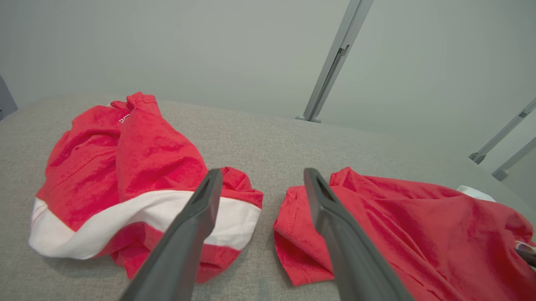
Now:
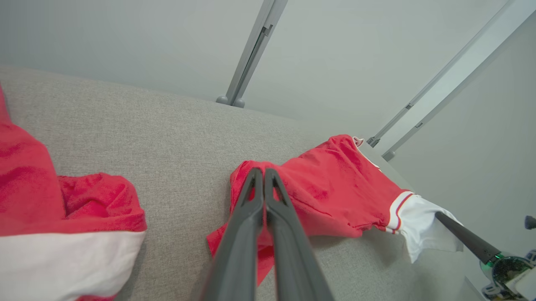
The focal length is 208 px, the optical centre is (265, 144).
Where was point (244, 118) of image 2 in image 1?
[325, 132]
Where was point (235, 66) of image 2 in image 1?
[313, 87]
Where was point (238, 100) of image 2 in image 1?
[315, 118]
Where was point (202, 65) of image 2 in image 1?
[283, 89]
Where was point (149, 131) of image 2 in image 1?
[251, 141]
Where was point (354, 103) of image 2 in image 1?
[448, 113]
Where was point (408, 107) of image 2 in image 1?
[522, 115]
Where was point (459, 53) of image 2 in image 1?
out of view
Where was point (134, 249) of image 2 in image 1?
[255, 220]
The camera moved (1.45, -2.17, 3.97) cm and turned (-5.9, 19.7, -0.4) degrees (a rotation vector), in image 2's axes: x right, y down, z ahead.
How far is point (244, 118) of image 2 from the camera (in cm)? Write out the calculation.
In image 1: (325, 132)
Lens distortion: small
Corrected for the turn = (325, 132) rotated by (5.9, -19.7, 0.4) degrees = (252, 111)
Parallax in x = 252 - 244 = 8 px, too small to triangulate
Estimated depth ~ 40.7 cm
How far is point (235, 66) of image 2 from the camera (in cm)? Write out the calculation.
In image 1: (313, 87)
Lens distortion: small
Corrected for the turn = (313, 87) rotated by (5.9, -19.7, 0.4) degrees = (241, 65)
Parallax in x = 241 - 235 = 6 px, too small to triangulate
Estimated depth ~ 64.2 cm
